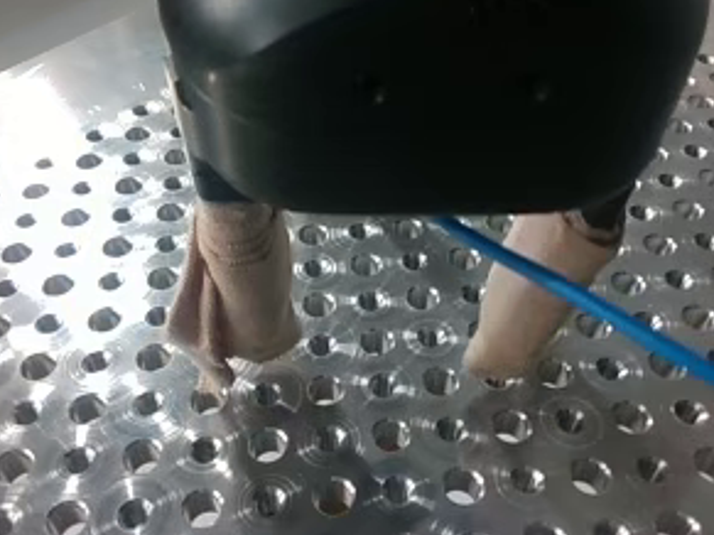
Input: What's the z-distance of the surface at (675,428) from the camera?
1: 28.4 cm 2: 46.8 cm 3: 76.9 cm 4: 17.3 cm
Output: 4
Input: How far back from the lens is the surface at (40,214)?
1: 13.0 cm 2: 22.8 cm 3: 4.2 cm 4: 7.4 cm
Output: 2
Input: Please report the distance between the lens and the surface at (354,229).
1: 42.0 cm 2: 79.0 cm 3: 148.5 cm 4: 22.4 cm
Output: 4
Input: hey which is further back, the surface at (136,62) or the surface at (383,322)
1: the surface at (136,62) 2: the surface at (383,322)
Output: 1
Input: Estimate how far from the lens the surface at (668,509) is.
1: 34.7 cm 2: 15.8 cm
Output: 2
